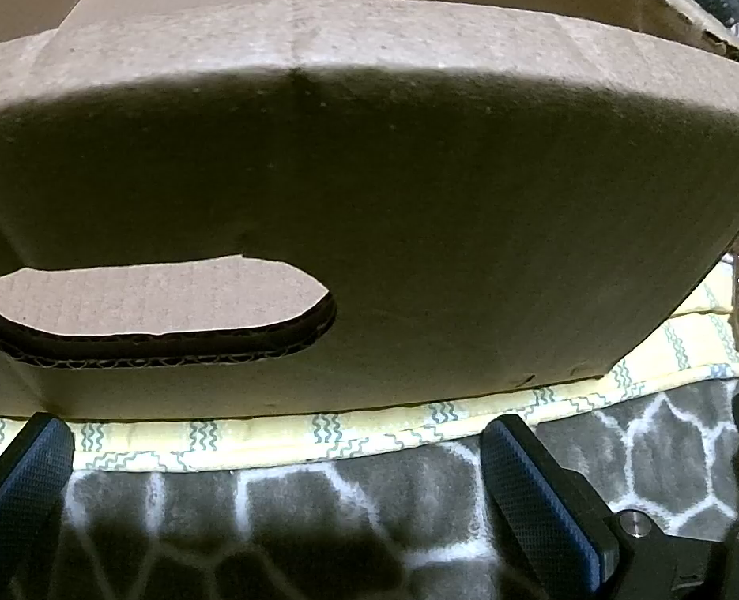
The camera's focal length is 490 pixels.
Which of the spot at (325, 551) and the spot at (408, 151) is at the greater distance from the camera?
Checking the spot at (325, 551) against the spot at (408, 151), the farther from the camera turns out to be the spot at (325, 551).

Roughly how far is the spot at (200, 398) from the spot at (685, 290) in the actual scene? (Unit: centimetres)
A string stretched from the spot at (200, 398) to the spot at (685, 290) would measure 10.6 centimeters.

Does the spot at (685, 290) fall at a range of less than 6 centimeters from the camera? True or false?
False

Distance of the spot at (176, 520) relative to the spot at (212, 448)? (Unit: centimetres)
distance from the spot at (212, 448) to the spot at (176, 520) is roughly 1.9 centimeters

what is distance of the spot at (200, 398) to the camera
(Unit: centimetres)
From where the picture was taken, the spot at (200, 398) is about 9.5 centimeters away.

